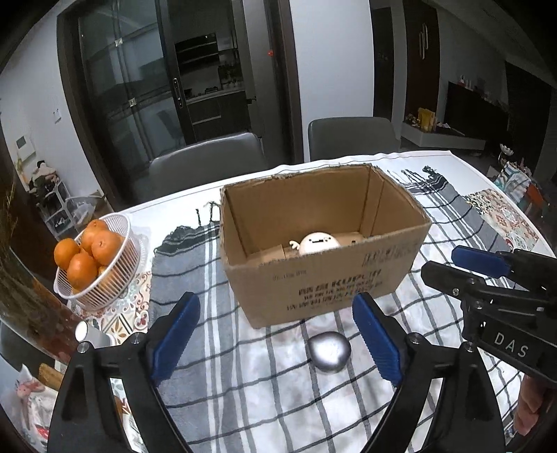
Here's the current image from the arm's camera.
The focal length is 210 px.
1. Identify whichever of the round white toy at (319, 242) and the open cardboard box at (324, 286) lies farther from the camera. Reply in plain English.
The round white toy, I'd say.
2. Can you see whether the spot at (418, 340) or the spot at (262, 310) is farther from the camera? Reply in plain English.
That would be the spot at (262, 310).
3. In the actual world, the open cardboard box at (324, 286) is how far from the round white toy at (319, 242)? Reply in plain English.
The distance is about 11.8cm.
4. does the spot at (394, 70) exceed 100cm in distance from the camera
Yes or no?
Yes.
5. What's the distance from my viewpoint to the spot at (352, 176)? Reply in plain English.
Depth: 30.1cm.
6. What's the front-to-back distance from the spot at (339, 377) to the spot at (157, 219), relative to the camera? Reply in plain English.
That's about 28.7cm.
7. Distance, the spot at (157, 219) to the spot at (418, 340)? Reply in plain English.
Looks like 58.9cm.
